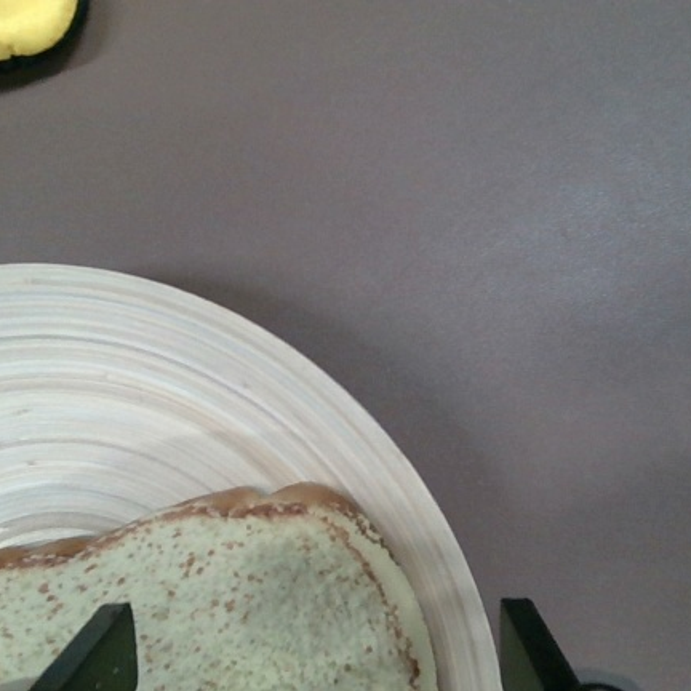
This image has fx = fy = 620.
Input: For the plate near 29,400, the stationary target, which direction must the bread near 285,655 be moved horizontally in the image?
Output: left
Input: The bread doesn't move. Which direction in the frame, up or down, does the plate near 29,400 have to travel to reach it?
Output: down
